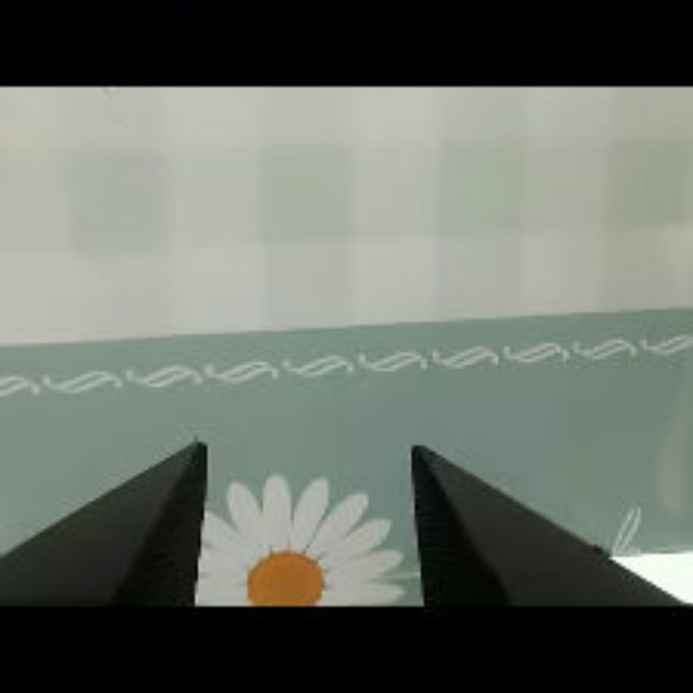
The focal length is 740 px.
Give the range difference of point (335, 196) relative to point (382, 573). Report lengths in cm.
-5.0 centimeters

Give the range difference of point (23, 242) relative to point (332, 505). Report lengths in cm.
-5.0 centimeters

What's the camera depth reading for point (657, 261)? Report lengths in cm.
35.6 centimeters

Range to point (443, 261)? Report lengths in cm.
34.1 centimeters

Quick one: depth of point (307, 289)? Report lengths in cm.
33.6 centimeters

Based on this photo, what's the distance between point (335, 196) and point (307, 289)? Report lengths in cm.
4.3 centimeters

